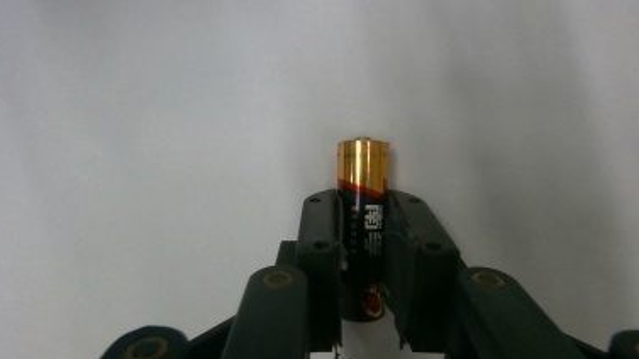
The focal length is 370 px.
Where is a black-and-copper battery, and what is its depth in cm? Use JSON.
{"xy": [363, 153], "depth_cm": 8.8}
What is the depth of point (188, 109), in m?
0.116
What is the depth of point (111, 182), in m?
0.118
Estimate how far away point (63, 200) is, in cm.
11.9
